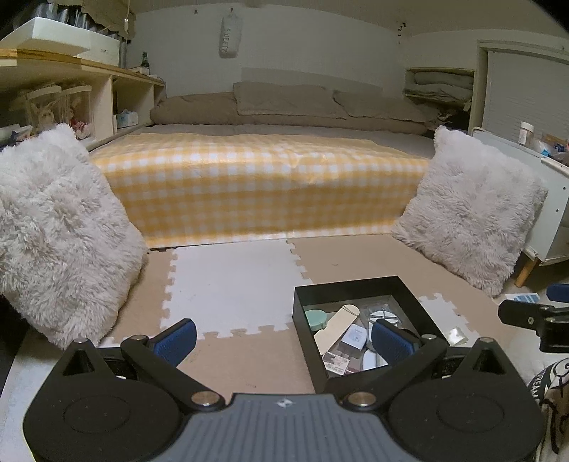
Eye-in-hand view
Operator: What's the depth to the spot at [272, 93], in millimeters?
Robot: 1510
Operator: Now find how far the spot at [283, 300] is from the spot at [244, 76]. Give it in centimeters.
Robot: 178.6
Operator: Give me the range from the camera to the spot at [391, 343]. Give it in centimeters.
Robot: 11.4
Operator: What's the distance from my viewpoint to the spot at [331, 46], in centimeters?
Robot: 154.6
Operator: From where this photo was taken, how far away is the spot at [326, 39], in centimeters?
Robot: 150.3
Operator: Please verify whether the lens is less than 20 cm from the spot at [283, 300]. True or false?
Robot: false
